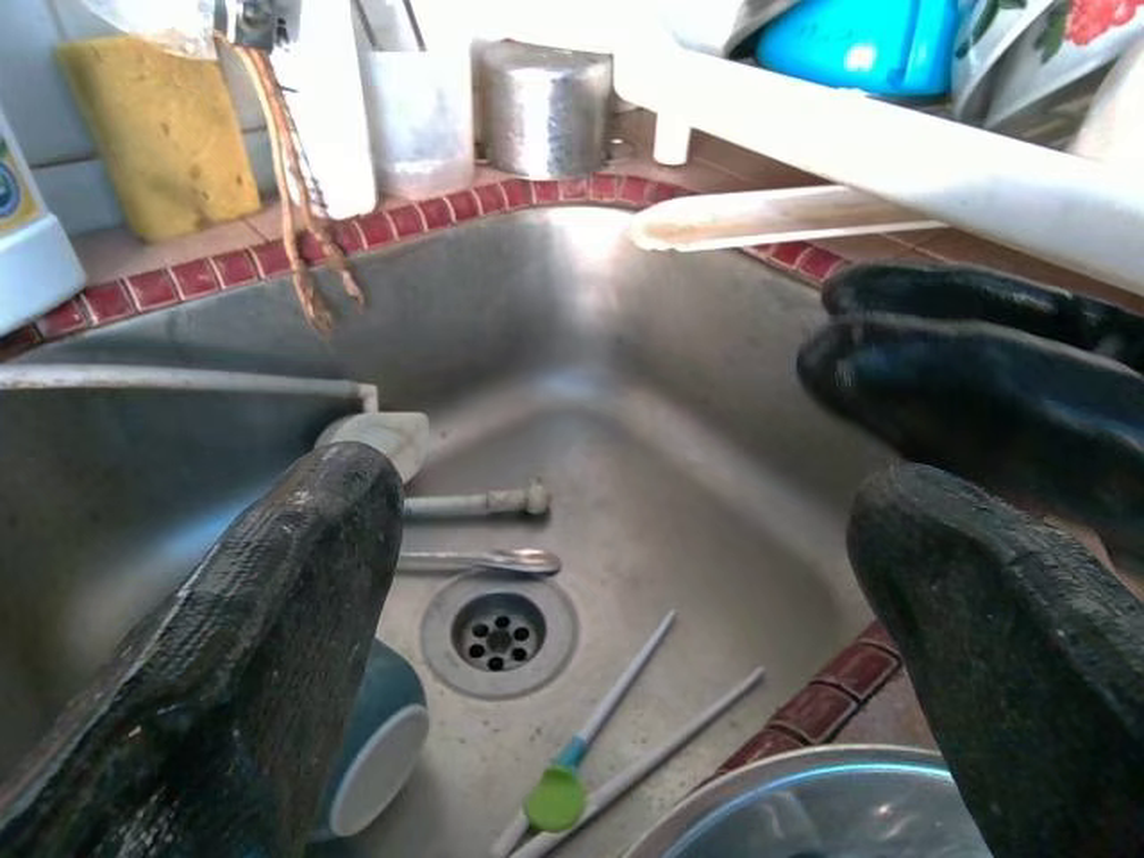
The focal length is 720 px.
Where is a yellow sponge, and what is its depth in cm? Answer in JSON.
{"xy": [156, 108], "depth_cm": 34.5}
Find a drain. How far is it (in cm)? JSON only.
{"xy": [497, 635], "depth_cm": 39.3}
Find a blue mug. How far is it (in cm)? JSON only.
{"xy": [386, 728], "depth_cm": 28.0}
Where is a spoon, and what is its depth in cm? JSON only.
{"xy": [526, 562], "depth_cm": 42.4}
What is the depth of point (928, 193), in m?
0.327
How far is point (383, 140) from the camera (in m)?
0.408
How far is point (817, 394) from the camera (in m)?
0.164
